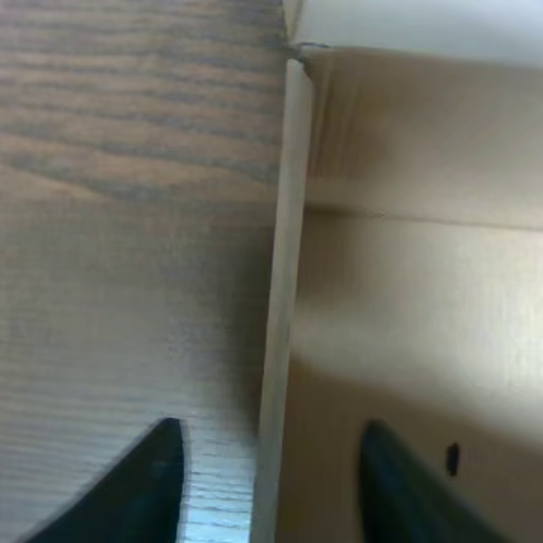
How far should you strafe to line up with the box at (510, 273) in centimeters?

right 9.9 cm

